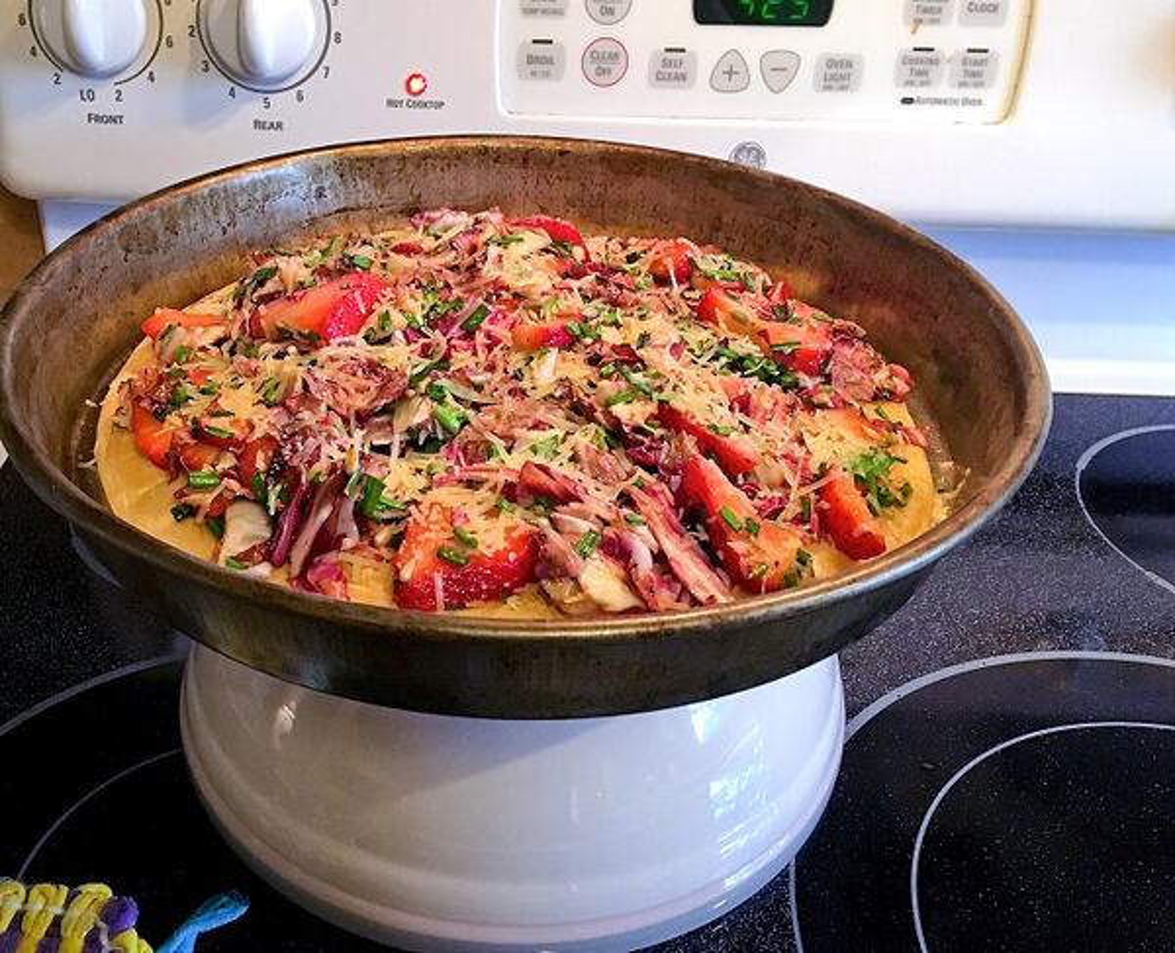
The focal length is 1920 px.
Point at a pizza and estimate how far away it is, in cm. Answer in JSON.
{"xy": [514, 421], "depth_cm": 54.2}
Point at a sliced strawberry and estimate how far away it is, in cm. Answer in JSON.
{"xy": [455, 574], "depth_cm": 49.3}
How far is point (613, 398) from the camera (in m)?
0.555
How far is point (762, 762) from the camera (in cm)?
54.6
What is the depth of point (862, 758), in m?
0.603
